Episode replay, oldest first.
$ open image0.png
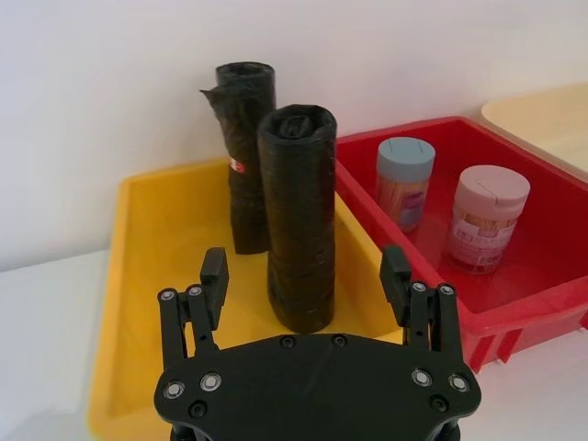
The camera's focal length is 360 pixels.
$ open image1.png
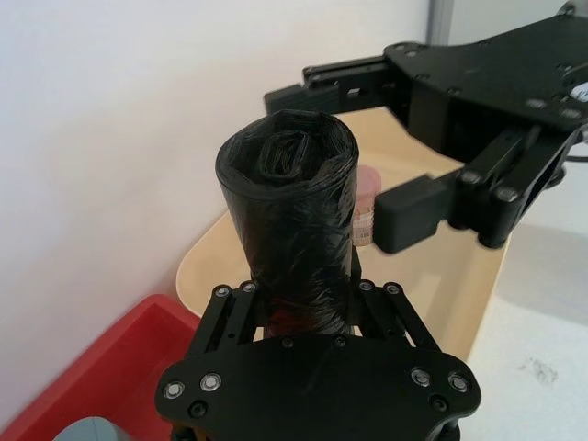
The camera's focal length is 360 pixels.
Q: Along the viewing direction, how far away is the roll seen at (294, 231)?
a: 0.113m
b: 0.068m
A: a: 0.113m
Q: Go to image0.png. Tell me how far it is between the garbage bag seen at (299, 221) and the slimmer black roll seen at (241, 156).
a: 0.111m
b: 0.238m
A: a: 0.111m
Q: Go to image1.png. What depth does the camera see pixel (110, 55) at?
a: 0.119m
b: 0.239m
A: b: 0.239m
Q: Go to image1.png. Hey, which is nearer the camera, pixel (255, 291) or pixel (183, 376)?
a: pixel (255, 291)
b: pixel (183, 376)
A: b: pixel (183, 376)
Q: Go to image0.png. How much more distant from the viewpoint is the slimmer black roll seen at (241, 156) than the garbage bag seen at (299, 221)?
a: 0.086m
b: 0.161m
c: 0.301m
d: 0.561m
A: a: 0.086m
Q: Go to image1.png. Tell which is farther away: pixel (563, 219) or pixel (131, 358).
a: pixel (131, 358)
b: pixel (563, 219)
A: b: pixel (563, 219)
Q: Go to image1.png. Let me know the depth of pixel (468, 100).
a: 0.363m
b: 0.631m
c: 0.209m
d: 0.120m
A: d: 0.120m
